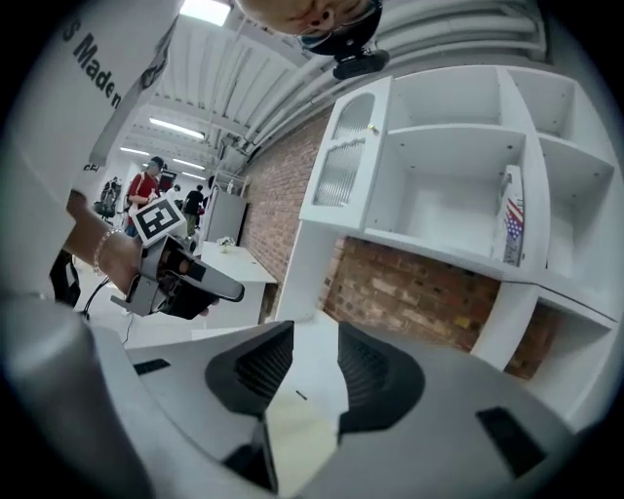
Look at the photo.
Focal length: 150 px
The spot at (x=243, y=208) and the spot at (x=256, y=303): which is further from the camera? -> The spot at (x=243, y=208).
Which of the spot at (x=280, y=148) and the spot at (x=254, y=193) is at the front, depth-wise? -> The spot at (x=280, y=148).
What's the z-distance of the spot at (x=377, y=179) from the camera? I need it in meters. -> Approximately 0.37m.
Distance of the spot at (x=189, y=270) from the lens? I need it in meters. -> Approximately 0.14m.
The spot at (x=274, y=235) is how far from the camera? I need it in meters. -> Approximately 1.41m.
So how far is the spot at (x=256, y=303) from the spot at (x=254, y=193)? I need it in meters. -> Approximately 1.71m.
